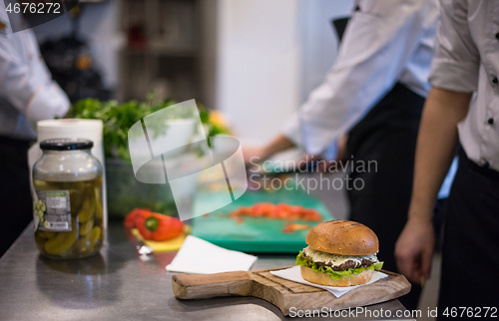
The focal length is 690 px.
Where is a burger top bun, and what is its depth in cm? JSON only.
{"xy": [343, 238], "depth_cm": 101.7}
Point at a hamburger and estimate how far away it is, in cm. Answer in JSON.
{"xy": [339, 254], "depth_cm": 101.9}
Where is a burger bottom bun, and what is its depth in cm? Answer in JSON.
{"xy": [332, 282], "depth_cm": 100.3}
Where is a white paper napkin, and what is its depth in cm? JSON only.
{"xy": [332, 289], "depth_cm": 99.3}
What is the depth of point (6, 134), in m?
1.469
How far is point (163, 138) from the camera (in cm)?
134.2
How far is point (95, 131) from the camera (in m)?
1.303
